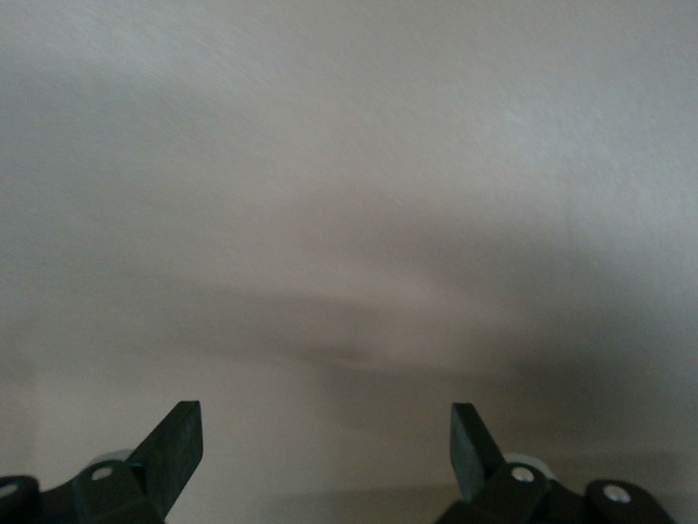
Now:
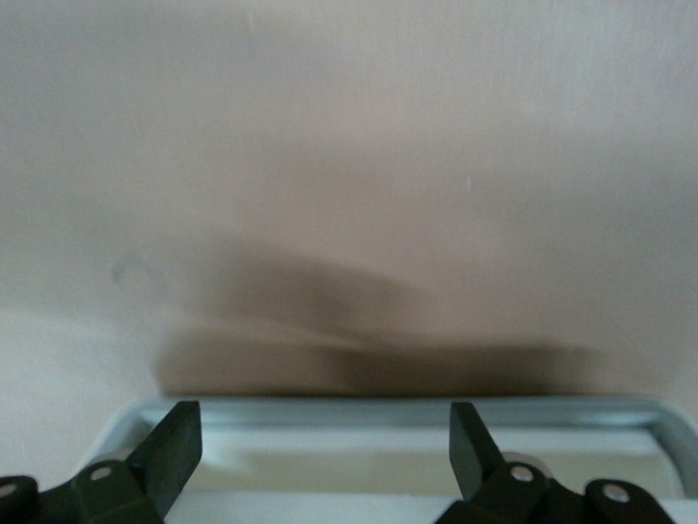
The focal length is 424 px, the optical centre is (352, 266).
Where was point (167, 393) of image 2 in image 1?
out of view
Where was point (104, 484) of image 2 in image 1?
on the gripper
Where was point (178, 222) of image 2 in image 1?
out of view
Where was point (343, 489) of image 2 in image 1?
out of view
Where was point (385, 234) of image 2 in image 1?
out of view
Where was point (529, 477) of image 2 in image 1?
on the gripper
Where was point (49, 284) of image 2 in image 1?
out of view
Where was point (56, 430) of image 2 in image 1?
out of view
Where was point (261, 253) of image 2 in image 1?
out of view
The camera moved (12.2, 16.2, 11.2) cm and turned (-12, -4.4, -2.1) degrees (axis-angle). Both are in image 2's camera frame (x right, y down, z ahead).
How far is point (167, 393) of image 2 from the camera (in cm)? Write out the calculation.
Match in image 1: out of view, so can't triangulate
Depth by eye: about 23.1 cm
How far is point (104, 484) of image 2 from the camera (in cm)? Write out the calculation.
Match in image 1: it moves with the camera, so can't triangulate
Depth by eye: about 10.2 cm
